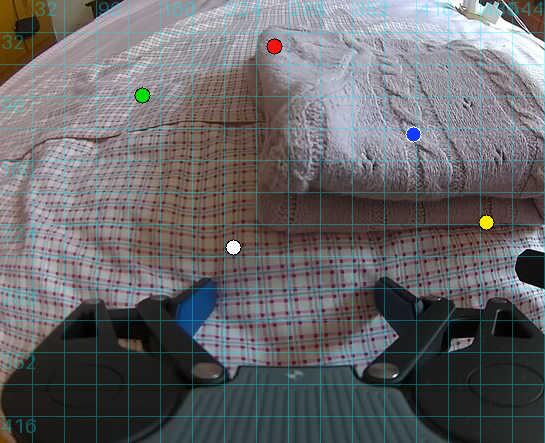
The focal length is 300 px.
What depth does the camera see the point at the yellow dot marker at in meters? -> 0.145 m
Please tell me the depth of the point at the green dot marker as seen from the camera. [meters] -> 0.256 m
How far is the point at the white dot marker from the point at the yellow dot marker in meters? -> 0.145 m
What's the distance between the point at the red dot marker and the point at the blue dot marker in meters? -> 0.114 m
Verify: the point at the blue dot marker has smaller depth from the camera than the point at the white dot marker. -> yes
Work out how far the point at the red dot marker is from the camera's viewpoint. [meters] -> 0.181 m
